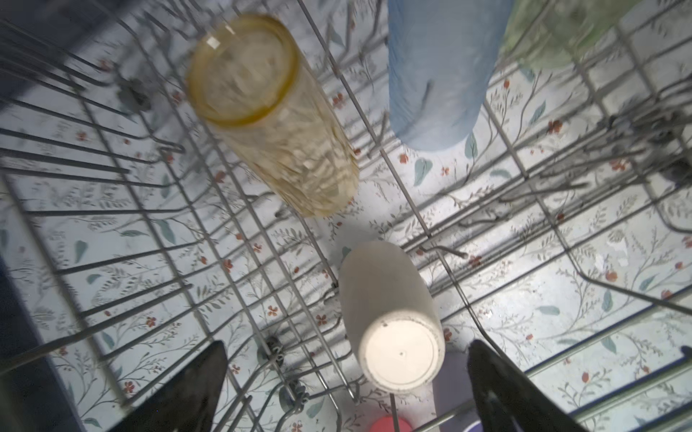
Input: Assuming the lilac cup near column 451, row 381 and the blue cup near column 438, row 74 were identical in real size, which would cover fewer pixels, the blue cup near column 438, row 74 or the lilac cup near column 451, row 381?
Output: the lilac cup
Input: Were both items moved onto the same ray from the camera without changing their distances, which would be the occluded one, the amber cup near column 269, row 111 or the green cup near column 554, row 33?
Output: the green cup
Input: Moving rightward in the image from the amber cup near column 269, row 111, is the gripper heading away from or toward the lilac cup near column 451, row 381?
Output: toward
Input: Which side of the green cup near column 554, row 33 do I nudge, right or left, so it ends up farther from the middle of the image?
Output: left
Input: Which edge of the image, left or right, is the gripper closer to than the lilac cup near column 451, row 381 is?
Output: left
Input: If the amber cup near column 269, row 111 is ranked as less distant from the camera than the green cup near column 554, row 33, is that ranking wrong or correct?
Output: correct
